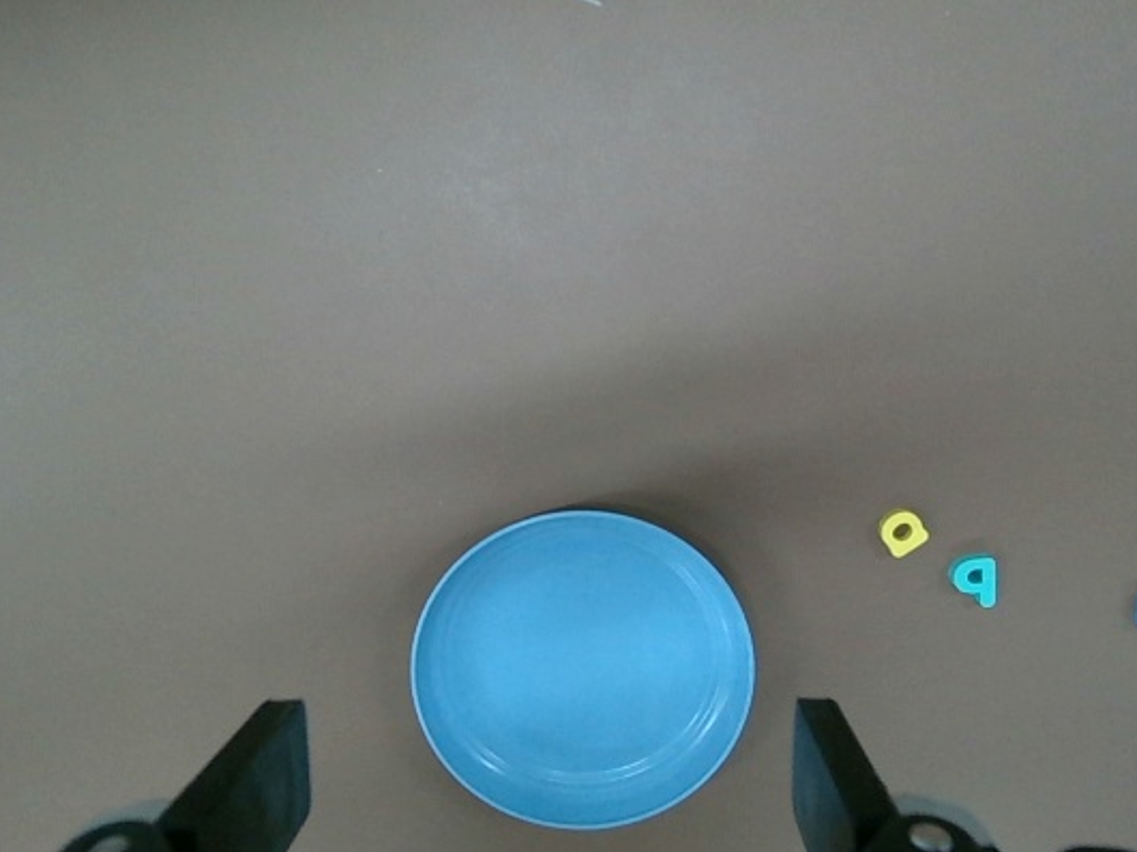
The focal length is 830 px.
Is the breadth of the blue plate near 586,662 smaller than 30 cm?
[1] No [2] Yes
2

From where this photo was taken, how far away is the blue plate near 586,662?
[1] 33.2 cm [2] 22.3 cm [3] 49.5 cm [4] 14.9 cm
3

